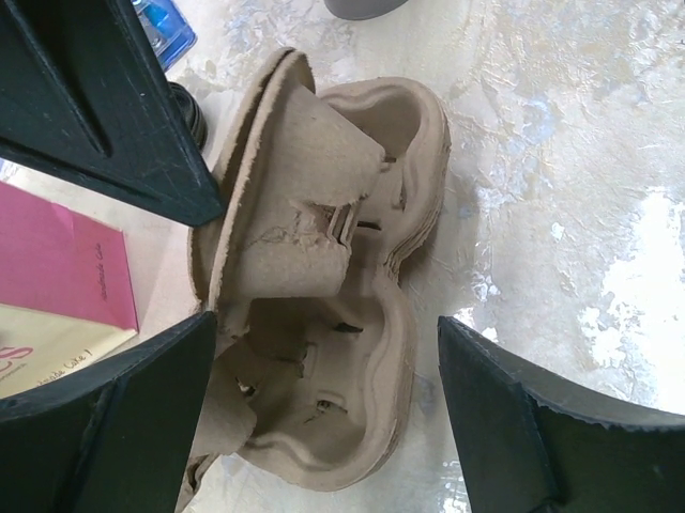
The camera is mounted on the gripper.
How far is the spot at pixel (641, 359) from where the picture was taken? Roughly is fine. It's roughly 20 cm from the lens.
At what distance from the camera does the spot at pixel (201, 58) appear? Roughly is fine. I'd say 42 cm.
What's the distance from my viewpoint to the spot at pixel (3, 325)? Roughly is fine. Around 27 cm.
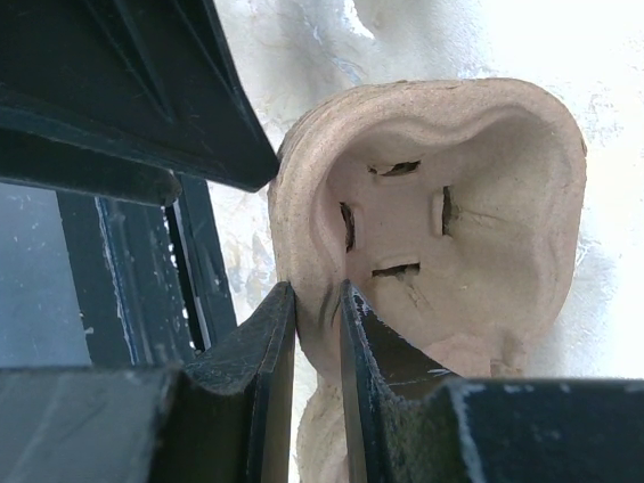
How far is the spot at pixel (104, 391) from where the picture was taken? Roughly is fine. It's roughly 3 cm from the lens.
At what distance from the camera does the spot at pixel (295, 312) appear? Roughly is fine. I'd say 13 cm.
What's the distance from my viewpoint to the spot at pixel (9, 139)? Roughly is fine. Around 15 cm.
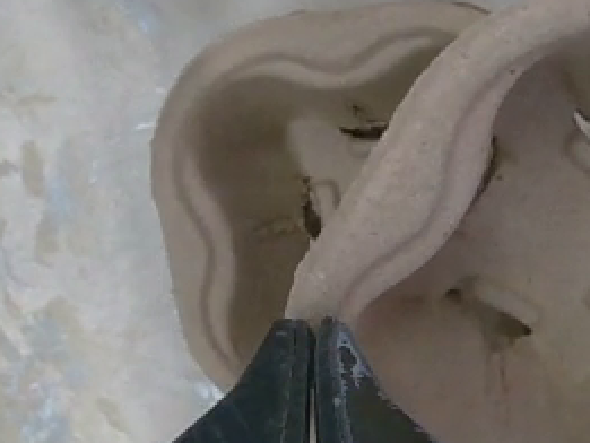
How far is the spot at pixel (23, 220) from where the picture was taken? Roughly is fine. It's roughly 31 cm from the lens.
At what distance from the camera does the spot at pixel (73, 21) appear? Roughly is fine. I'd say 29 cm.
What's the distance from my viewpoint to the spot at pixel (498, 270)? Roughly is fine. Around 20 cm.
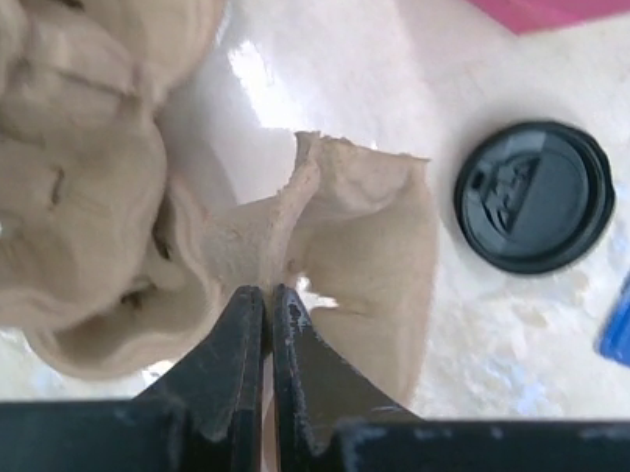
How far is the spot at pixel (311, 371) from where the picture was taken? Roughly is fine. It's roughly 9 cm from the lens.
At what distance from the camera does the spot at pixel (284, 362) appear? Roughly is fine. I'd say 9 cm.
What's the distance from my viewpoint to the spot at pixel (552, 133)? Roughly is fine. Around 37 cm.
